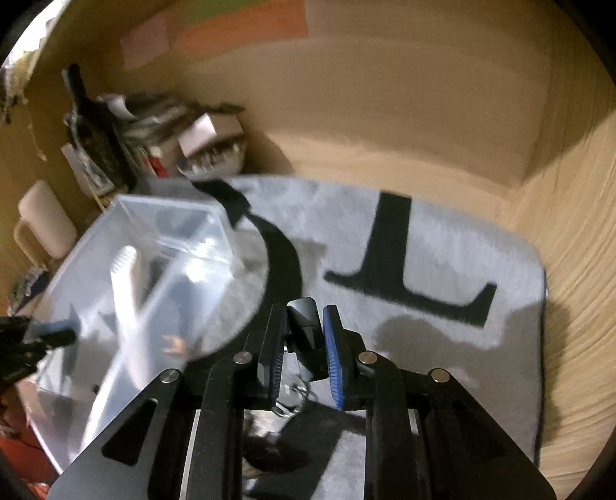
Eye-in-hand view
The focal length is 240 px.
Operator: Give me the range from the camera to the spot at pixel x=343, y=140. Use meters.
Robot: 0.301 m.
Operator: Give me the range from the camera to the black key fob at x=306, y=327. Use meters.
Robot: 0.110 m.
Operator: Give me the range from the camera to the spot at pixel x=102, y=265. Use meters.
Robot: 0.202 m.
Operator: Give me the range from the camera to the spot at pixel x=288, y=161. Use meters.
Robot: 0.355 m.
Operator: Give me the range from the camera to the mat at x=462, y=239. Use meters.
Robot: 0.218 m.
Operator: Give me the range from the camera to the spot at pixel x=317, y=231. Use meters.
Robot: 0.253 m.
